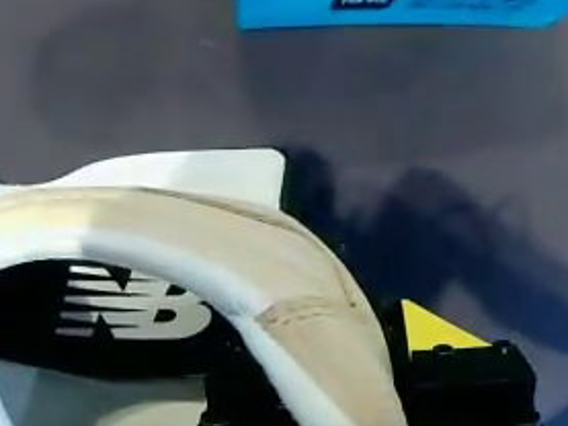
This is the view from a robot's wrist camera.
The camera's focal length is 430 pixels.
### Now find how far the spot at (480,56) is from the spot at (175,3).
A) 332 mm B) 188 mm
A

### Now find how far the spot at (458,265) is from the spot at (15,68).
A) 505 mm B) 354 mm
A

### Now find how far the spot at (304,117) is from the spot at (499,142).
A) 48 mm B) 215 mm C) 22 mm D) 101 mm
B

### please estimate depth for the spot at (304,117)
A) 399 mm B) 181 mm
A

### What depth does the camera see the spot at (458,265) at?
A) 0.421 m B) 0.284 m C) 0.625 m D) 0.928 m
A

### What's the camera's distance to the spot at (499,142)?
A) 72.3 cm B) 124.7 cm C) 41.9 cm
C

